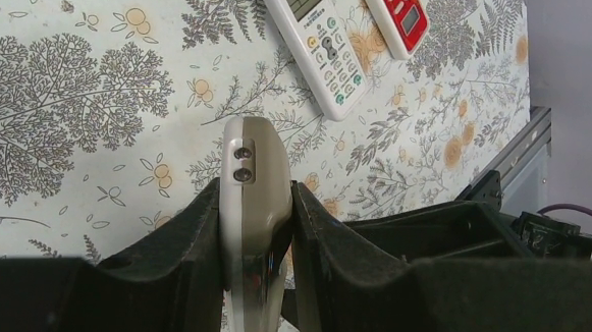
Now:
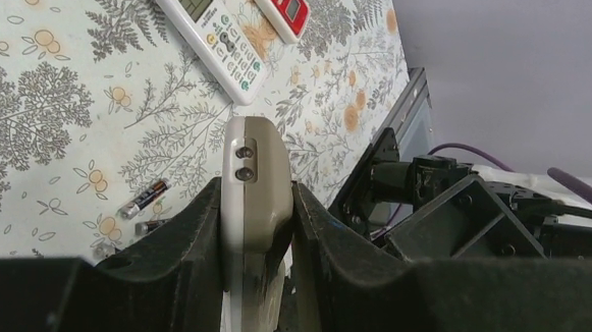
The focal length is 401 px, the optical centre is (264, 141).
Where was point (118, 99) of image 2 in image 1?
[200, 92]
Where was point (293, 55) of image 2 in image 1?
[400, 73]
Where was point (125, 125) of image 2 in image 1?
[202, 122]
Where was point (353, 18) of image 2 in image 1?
[476, 41]
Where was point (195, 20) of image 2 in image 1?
[298, 19]
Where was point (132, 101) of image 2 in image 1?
[215, 97]
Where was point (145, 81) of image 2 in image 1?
[232, 78]
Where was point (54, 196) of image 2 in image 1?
[116, 184]
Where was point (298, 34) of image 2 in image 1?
[410, 49]
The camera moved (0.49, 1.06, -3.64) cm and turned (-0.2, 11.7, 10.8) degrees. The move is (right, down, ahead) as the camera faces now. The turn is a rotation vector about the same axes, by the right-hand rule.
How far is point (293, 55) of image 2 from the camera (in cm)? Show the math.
Same point in image 1: (400, 73)
Lens distortion: small
Corrected for the turn = (400, 73) rotated by (0.2, -11.7, -10.8) degrees = (300, 59)
Parallax in x = 300 - 293 = 7 px, too small to triangulate
Depth ~ 45.2 cm
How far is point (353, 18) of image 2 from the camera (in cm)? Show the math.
Same point in image 1: (476, 41)
Lens distortion: small
Corrected for the turn = (476, 41) rotated by (0.2, -11.7, -10.8) degrees = (361, 19)
Parallax in x = 361 - 353 = 8 px, too small to triangulate
Depth ~ 55.9 cm
